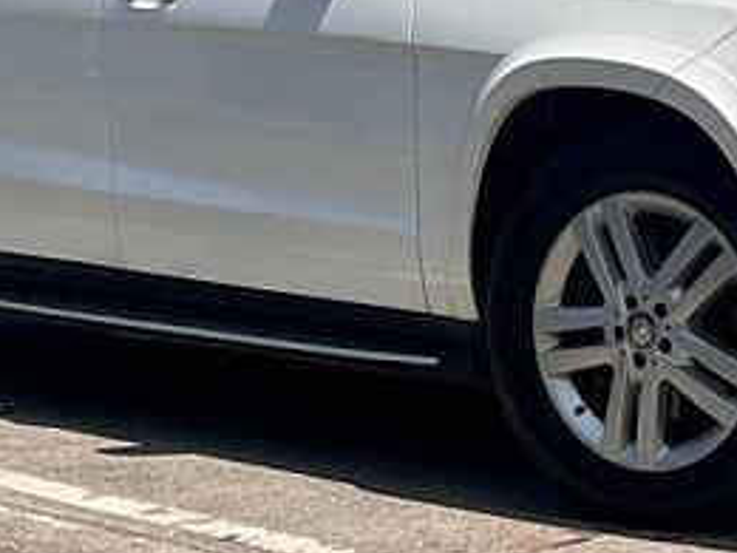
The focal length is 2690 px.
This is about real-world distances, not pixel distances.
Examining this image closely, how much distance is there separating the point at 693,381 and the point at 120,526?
135cm

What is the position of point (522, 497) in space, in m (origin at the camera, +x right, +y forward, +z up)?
(0.35, 6.04, -0.49)

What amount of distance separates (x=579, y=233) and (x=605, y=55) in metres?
0.39

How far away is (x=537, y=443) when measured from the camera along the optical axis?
225 inches

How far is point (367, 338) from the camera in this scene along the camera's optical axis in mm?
6139

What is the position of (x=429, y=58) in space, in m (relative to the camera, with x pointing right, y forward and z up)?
(0.13, 5.81, 0.47)

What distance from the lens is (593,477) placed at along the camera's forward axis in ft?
18.5

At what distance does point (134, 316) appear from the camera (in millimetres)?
6826

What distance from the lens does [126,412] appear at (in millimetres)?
7456

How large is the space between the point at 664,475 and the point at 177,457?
1638 mm

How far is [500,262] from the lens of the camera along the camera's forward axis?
225 inches

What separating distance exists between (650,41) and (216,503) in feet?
5.08

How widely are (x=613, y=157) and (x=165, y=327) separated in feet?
5.34

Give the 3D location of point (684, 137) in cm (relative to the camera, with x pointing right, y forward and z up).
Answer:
(63, 538, 28)

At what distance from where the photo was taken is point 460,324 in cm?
592

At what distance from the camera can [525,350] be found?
571cm

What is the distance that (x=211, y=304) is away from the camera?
655 cm

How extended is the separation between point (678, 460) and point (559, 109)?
2.57 ft
